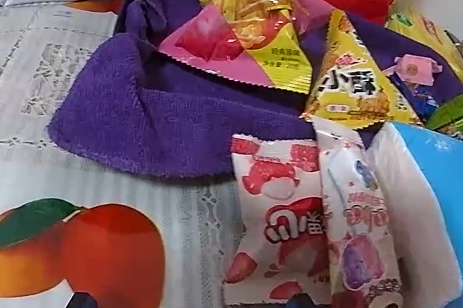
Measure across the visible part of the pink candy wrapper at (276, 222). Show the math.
Actual span ≈ 7.0 cm
Opposite edges: (276, 140), (276, 302)
Span in the image = 302 − 140 = 162 px
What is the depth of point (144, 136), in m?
0.143
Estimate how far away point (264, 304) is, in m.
0.143
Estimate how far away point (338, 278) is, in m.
0.126
